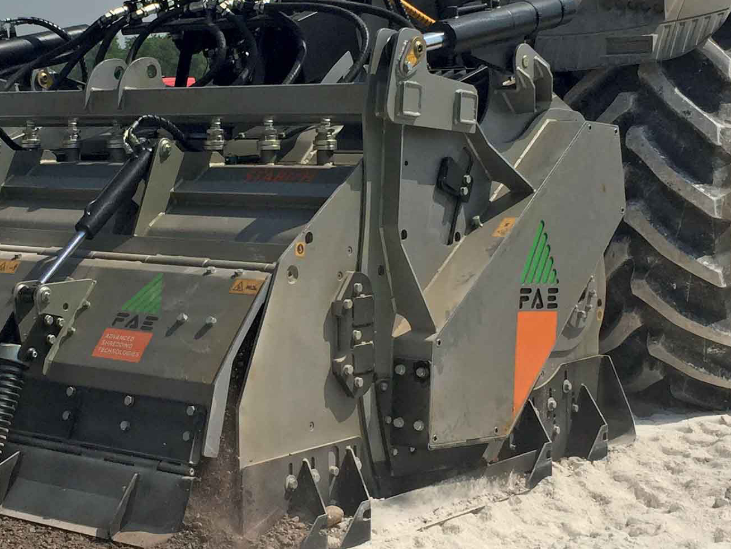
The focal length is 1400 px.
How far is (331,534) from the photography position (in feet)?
12.9

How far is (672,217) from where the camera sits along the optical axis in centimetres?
527

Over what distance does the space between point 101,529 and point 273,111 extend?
1399 mm

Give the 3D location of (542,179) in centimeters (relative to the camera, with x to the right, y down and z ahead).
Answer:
(58, -32, 469)

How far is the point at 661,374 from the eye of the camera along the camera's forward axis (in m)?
5.31

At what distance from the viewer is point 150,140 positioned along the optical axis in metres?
4.51

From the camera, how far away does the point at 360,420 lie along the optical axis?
13.5ft

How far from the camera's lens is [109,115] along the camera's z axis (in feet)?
15.3

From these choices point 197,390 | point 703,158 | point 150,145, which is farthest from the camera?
point 703,158

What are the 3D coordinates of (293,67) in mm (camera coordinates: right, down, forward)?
(-275, -783, 5283)

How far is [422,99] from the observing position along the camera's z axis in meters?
4.26

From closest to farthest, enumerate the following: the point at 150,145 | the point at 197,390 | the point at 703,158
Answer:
the point at 197,390, the point at 150,145, the point at 703,158

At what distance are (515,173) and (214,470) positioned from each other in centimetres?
150

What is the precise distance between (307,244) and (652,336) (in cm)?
182

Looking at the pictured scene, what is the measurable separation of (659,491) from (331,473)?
3.87ft

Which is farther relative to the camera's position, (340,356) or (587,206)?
(587,206)

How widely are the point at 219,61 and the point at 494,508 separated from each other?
2.00m

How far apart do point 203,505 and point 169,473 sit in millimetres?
125

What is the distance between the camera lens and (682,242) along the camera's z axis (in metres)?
5.30

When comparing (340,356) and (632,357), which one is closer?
(340,356)

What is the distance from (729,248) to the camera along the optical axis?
5.36 metres

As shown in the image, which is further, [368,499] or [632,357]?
[632,357]

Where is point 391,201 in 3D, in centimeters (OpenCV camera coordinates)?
(7, -22, 420)
